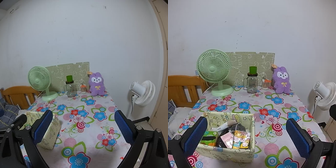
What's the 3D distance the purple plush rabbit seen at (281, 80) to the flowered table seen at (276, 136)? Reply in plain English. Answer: That's roughly 43 cm.
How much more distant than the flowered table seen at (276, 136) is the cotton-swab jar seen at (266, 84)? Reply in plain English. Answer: I'd say 39 cm.
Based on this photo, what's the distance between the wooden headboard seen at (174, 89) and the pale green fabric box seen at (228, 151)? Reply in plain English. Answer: Straight line: 93 cm.
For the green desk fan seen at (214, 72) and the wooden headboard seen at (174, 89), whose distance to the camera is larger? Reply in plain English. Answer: It's the wooden headboard.
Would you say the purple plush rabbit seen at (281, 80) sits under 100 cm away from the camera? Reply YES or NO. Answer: YES
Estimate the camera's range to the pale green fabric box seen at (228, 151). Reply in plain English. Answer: It's about 19 cm away.
